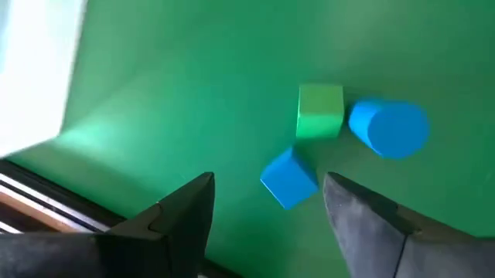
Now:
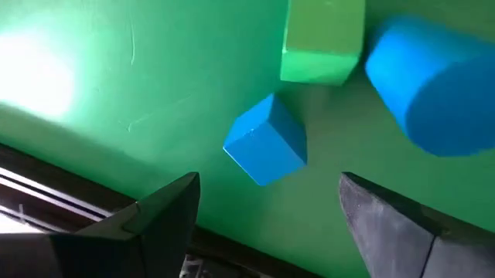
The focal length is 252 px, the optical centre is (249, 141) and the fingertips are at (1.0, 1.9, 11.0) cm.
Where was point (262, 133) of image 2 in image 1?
[287, 166]
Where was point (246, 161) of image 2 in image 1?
[276, 187]
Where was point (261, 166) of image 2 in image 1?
[287, 190]
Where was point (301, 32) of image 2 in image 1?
[308, 106]
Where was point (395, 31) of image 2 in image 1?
[362, 102]
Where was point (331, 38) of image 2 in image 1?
[325, 108]
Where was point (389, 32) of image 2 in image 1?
[358, 103]
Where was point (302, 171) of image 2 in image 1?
[316, 195]
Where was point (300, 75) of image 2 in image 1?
[309, 131]
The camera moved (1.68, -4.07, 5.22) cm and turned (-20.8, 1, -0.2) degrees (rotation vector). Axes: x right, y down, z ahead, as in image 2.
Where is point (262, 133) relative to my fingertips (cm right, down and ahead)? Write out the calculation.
Match in image 1: (287, 166)
Lens distortion: small
Corrected for the turn = (287, 166) rotated by (20.8, -1, 0.2) degrees = (284, 73)
Shift in y = 73 - 133 = -60 px
Pixels from centre = 73 - 141 = -68 px
Depth = (focal length * move down - pixels from centre * move ahead) / shift = (252 * (-4.07) - (-68) * 5.22) / (-60) = (-1025.64 - (-354.96)) / (-60) = -670.68 / (-60) = 11.2 cm
Right of the camera = (x - centre x) * depth / focal length = (262 - 249) * 11.2 / 252 = 0.6 cm
Down from the camera = (y - centre y) * depth / focal length = (133 - 141) * 11.2 / 252 = -0.4 cm
Offset = (right, down, depth) - fingertips = (0.6, -0.4, 11.2) - (1.0, 1.9, 11.0) = (-0.4, -2.3, 0.2) cm
Between the fingers? no
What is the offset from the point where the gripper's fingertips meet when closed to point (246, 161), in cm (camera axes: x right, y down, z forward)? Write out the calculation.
Match in image 1: (276, 187)
Lens distortion: small
Corrected for the turn = (276, 187) rotated by (20.8, -1, 0.2) degrees = (272, 95)
Shift in y = 95 - 161 = -66 px
Pixels from centre = 95 - 141 = -46 px
Depth = (focal length * move down - pixels from centre * move ahead) / shift = (252 * (-4.07) - (-46) * 5.22) / (-66) = (-1025.64 - (-240.12)) / (-66) = -785.52 / (-66) = 11.9 cm
Right of the camera = (x - centre x) * depth / focal length = (246 - 249) * 11.9 / 252 = -0.1 cm
Down from the camera = (y - centre y) * depth / focal length = (161 - 141) * 11.9 / 252 = 0.9 cm
Offset = (right, down, depth) - fingertips = (-0.1, 0.9, 11.9) - (1.0, 1.9, 11.0) = (-1.1, -1.0, 0.9) cm
Between the fingers? maybe
